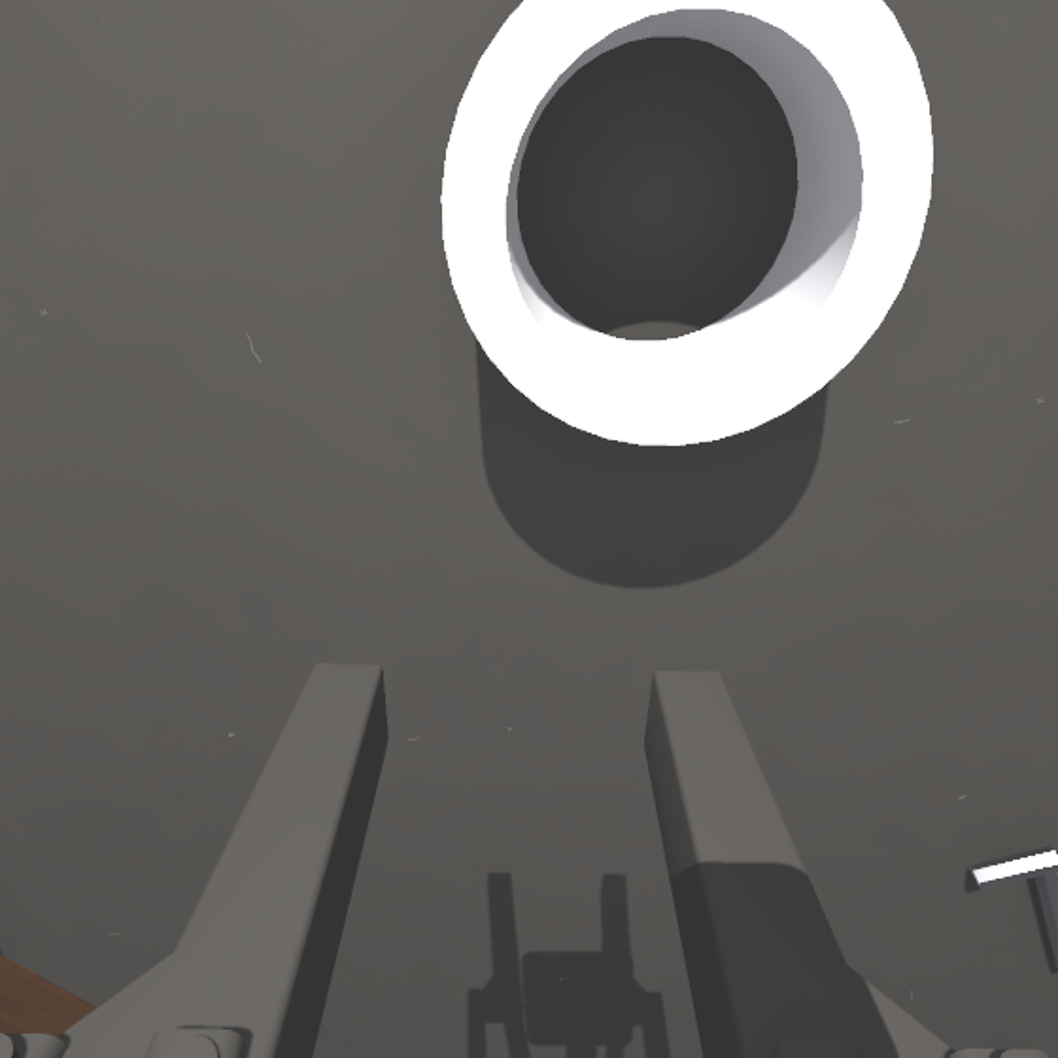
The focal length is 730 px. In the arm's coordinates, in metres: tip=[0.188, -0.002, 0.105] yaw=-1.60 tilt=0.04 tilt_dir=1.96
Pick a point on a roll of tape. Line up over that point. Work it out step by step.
Roll of tape: pixel (817, 271)
Spot straight below the gripper: (540, 393)
Gap right in the picture ≈ 0.066 m
Gap up in the picture ≈ 0.044 m
Picture right, in the arm's axes = (cos(yaw), sin(yaw)) = (cos(-1.60), sin(-1.60)) = (-0.029, -1.000)
Picture up, in the arm's axes = (-sin(yaw), cos(yaw)) = (1.000, -0.029)
Move = gap right × picture right + gap up × picture up = 0.066 × (-0.029, -1.000) + 0.044 × (1.000, -0.029) = (0.042, -0.067) m
Goal = tip + move = (0.188, -0.002) + (0.042, -0.067) = (0.230, -0.069) m
Distance to move = √(0.042² + (-0.067)²) = 0.079 m
Lined up already (within 0.02 m)? 0.079 ≥ 0.02, so no
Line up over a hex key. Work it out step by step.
Hex key: pixel (1024, 870)
Spot straight below the gripper: (540, 393)
Gap right in the picture ≈ 0.212 m
Gap up in the picture ≈ -0.198 m
Picture right, in the arm's axes = (cos(yaw), sin(yaw)) = (cos(-1.60), sin(-1.60)) = (-0.029, -1.000)
Picture up, in the arm's axes = (-sin(yaw), cos(yaw)) = (1.000, -0.029)
Move = gap right × picture right + gap up × picture up = 0.212 × (-0.029, -1.000) + (-0.198) × (1.000, -0.029) = (-0.204, -0.206) m
Goal = tip + move = (0.188, -0.002) + (-0.204, -0.206) = (-0.016, -0.208) m
Distance to move = √((-0.204)² + (-0.206)²) = 0.290 m
Lined up already (within 0.02 m)? 0.290 ≥ 0.02, so no
